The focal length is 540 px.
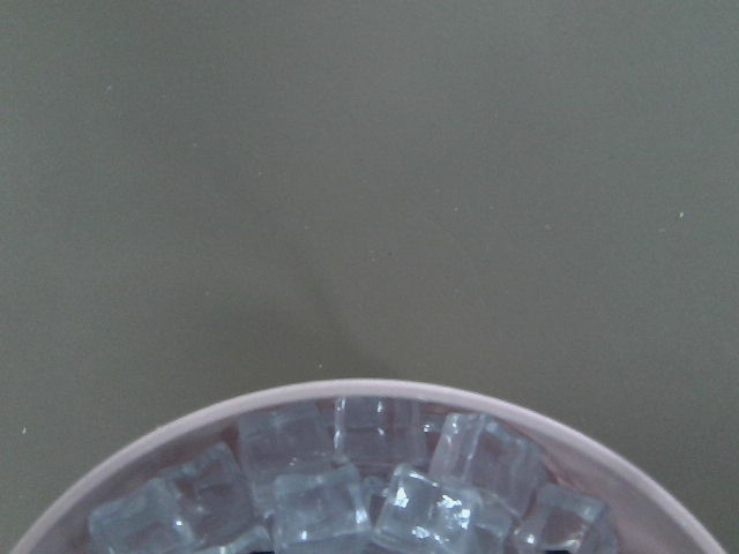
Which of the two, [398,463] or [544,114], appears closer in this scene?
[398,463]

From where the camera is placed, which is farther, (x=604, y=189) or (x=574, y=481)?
(x=604, y=189)

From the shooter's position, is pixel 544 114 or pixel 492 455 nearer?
pixel 492 455

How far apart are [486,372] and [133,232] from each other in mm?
152

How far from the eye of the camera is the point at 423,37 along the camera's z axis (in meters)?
0.214

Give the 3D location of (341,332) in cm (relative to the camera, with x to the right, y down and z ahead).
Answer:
(-1.2, 2.1, 21.4)

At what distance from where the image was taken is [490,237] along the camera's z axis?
8.37 inches

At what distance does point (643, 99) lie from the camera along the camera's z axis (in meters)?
0.211

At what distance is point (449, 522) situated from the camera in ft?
0.496

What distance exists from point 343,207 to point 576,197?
0.302ft

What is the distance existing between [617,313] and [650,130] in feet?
0.239

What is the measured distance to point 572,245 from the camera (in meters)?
0.211

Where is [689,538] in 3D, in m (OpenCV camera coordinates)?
(0.120, 0.097, 0.201)

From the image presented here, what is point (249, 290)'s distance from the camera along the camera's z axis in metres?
0.216

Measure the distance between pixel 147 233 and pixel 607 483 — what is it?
0.626 ft

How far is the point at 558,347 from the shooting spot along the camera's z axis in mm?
211

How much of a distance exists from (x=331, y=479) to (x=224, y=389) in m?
0.082

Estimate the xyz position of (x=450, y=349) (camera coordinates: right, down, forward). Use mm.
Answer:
(32, 27, 213)

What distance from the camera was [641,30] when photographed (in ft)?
0.692

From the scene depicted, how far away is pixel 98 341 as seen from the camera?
21.8cm

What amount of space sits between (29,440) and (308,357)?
12.0 cm
